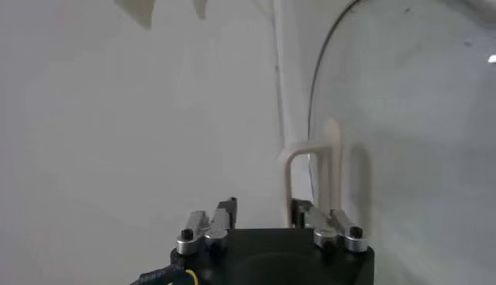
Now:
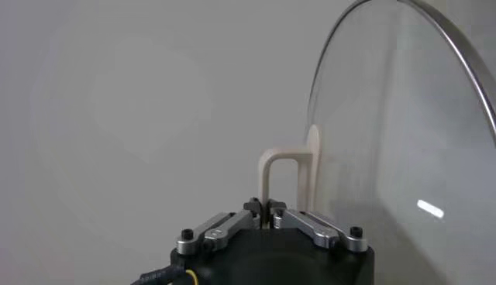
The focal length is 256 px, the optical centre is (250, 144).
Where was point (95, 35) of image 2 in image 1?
[3, 108]
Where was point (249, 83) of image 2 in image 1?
[160, 138]
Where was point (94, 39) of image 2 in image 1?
[1, 112]
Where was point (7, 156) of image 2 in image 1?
out of view
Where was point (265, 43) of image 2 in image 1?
[170, 102]
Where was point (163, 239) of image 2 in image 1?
out of view
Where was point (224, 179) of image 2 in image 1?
[148, 232]
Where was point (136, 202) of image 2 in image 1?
[58, 270]
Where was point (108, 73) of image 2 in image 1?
[19, 143]
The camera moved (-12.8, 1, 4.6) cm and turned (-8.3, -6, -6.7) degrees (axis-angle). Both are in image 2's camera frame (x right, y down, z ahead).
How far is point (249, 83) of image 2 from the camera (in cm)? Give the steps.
In image 1: (160, 138)
Lens distortion: small
Without the rotation = (160, 138) rotated by (8.3, 6, 6.7) degrees = (191, 92)
Parallax in x = 191 - 249 = -58 px
Pixels from centre = 191 - 250 = -59 px
Depth = (focal length * move right - pixels from centre * move ahead) / parallax = (256 * (-12.8) - (-59) * 4.6) / (-58) = (-3276.8 - (-271.4)) / (-58) = -3005.4 / (-58) = 51.8 cm
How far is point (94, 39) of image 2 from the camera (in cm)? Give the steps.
In image 1: (1, 112)
Lens distortion: small
Without the rotation = (1, 112) rotated by (8.3, 6, 6.7) degrees = (48, 52)
Parallax in x = 48 - 94 = -46 px
Pixels from centre = 48 - 250 = -202 px
Depth = (focal length * move right - pixels from centre * move ahead) / parallax = (256 * (-12.8) - (-202) * 4.6) / (-46) = (-3276.8 - (-929.2)) / (-46) = -2347.6 / (-46) = 51.0 cm
